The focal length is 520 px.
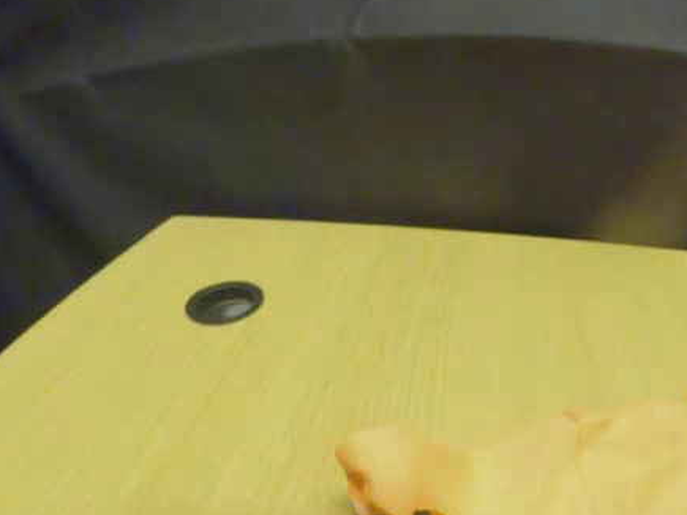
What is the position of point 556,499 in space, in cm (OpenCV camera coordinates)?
(8.5, 11.2, 17.0)

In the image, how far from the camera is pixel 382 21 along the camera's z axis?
17.07 inches

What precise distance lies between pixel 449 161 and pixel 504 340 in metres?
0.255

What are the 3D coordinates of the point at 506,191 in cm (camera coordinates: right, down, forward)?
(15.9, -7.5, 47.7)

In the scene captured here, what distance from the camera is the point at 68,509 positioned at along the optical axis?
0.186 metres

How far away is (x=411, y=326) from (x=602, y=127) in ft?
0.971

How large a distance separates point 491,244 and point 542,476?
9.96 inches

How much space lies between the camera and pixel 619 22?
364mm

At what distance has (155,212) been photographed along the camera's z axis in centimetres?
61.7

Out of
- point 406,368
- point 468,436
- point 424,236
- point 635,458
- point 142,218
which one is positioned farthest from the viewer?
point 142,218

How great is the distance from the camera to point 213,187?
573 mm

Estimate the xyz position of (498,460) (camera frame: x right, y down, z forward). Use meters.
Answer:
(0.065, 0.099, 0.193)

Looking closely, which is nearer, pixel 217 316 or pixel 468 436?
pixel 468 436

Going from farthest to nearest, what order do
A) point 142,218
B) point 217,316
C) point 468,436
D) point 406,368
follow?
point 142,218
point 217,316
point 406,368
point 468,436

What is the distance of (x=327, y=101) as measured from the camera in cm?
48.8

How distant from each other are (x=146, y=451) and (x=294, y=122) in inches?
15.53

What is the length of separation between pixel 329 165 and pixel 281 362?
0.297 meters

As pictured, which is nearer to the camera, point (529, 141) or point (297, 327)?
point (297, 327)

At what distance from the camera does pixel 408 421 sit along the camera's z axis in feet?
0.758

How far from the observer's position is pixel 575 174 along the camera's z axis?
44.5 cm

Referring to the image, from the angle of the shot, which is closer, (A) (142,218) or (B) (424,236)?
(B) (424,236)

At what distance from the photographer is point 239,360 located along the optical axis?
0.287 metres

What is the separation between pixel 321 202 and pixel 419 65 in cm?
19.4
